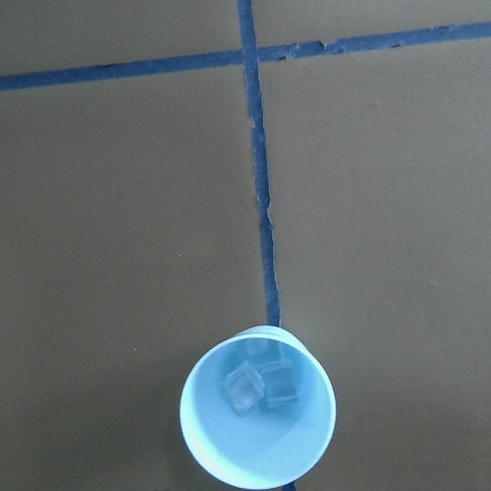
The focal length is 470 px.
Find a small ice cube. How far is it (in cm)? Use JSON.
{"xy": [244, 384], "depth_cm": 32.2}
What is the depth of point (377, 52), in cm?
32.6
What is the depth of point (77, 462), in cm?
32.9
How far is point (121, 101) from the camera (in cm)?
32.9
